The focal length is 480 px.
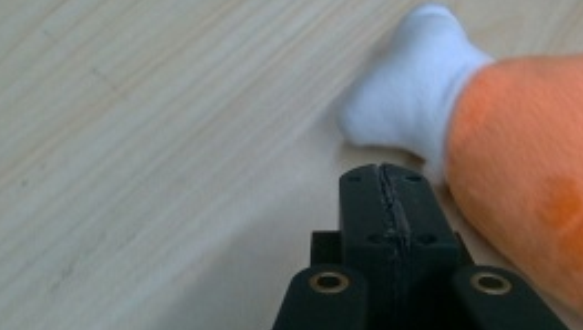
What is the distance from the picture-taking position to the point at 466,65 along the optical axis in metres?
0.134

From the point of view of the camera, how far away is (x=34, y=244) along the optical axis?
0.152 metres

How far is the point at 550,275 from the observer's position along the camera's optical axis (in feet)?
0.373

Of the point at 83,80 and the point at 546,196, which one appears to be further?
the point at 83,80

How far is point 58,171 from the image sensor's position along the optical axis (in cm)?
16.1

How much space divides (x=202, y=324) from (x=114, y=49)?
0.102 meters

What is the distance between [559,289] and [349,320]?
79 mm

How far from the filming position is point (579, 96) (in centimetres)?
11.6

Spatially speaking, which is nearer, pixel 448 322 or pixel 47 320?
pixel 448 322

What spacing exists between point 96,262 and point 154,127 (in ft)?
0.153

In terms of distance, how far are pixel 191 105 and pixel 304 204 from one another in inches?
2.08

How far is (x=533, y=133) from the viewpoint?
117 mm

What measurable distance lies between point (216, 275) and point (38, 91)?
91 millimetres

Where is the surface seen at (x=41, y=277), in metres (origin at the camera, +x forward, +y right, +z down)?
(0.148, -0.074, 0.034)

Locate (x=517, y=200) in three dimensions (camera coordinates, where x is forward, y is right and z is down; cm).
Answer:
(11.6, 5.7, 0.9)

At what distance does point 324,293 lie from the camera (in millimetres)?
70

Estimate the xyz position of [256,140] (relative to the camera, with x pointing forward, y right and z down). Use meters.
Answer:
(0.161, -0.011, -0.008)

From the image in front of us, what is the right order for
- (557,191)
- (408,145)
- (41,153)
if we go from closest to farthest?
1. (557,191)
2. (408,145)
3. (41,153)

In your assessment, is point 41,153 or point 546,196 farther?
point 41,153

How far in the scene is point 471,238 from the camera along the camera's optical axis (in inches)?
5.42

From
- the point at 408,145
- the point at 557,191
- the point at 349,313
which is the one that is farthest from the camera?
the point at 408,145

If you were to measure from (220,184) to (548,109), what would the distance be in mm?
98

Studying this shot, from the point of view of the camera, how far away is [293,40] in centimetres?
17.5
